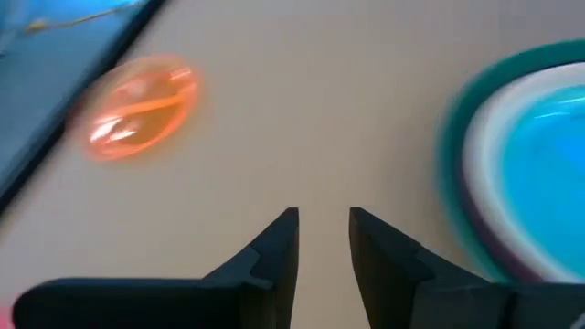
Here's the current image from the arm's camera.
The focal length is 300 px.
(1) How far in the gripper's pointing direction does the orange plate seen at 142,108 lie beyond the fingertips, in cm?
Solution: 27.8
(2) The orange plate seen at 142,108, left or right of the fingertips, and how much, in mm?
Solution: 205 to the left
